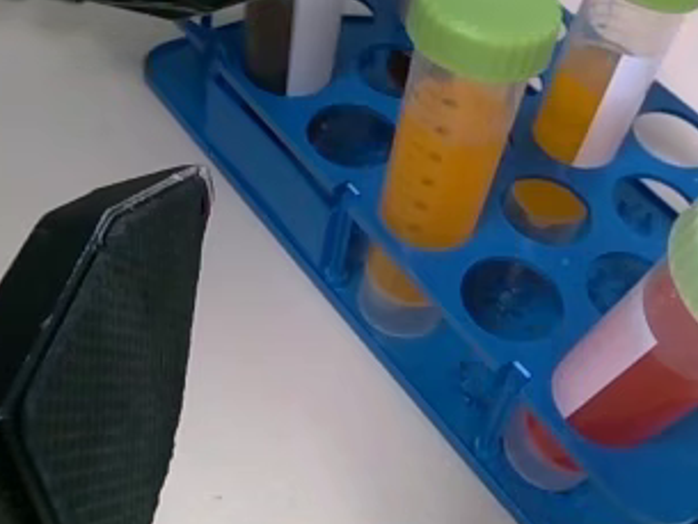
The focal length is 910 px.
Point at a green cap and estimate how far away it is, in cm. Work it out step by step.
Pixel: (484, 19)
Endpoints: (411, 1), (554, 36)
Apparent size = sqrt((554 - 411)^2 + (36 - 1)^2) = 147 px
Physical size: about 3.2 cm
Distance = focal length * physical size / apparent size = 910 * 3.2 / 147 = 19.8 cm
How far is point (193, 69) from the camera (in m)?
0.330
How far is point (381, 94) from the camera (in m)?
0.283
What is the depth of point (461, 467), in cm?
25.3
